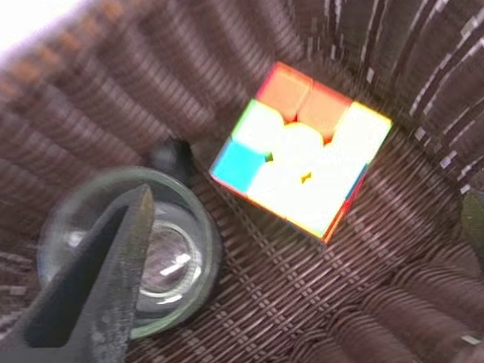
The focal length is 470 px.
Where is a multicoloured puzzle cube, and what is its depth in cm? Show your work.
Position in the image: (301, 148)
Edge pixels: (242, 117), (361, 182)
Size in pixels = √((361 - 242)² + (182 - 117)²) = 136 px
Actual size ≈ 5.9 cm
Distance from the camera = focal length × actual size / size in pixels = 470 × 5.9 / 136 = 20.4 cm
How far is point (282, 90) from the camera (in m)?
0.205
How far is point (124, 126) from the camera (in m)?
0.231
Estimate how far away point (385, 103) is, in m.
0.254
